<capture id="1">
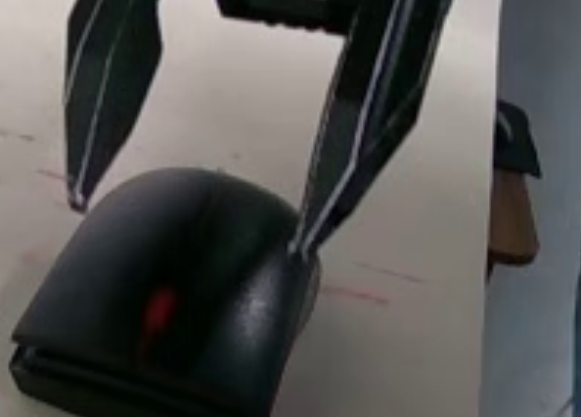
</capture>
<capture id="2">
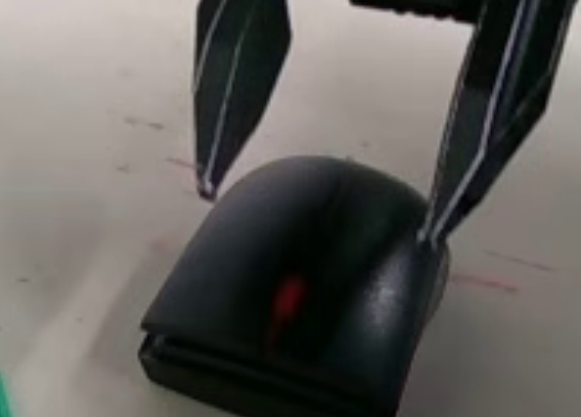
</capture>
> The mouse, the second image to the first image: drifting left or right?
Left
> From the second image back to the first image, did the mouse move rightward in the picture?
No
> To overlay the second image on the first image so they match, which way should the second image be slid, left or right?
Left
